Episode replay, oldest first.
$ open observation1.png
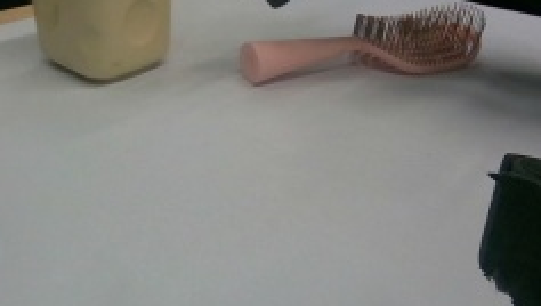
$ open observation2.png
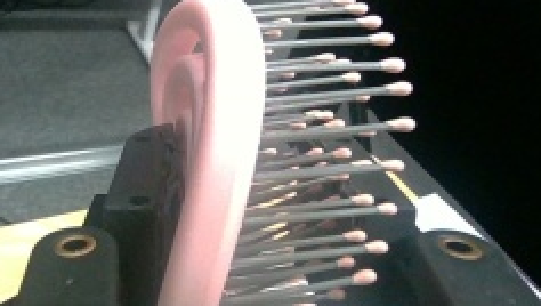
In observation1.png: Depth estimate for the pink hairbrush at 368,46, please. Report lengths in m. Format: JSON {"value_m": 0.407}
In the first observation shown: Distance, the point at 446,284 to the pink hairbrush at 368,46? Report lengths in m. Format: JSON {"value_m": 0.229}
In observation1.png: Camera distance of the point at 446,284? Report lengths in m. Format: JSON {"value_m": 0.224}
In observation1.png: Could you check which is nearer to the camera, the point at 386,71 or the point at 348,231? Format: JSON {"value": "point at 348,231"}
